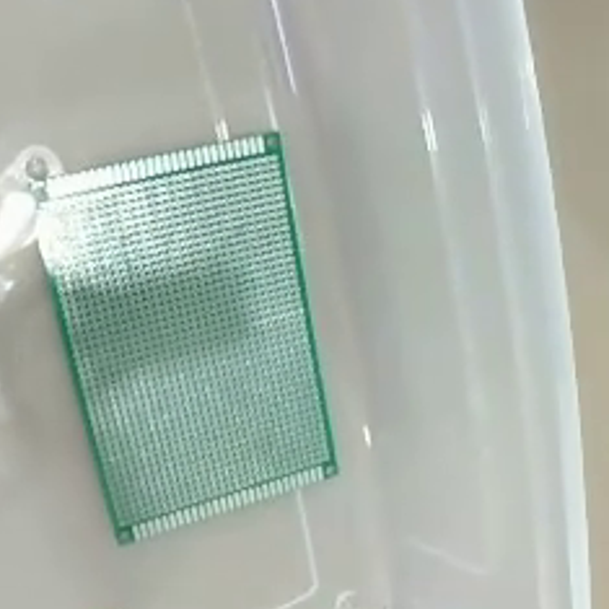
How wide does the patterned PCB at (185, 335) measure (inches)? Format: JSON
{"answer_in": 3.2}
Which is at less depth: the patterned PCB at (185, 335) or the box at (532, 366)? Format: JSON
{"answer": "box"}
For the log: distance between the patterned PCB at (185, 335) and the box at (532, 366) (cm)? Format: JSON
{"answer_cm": 11.3}
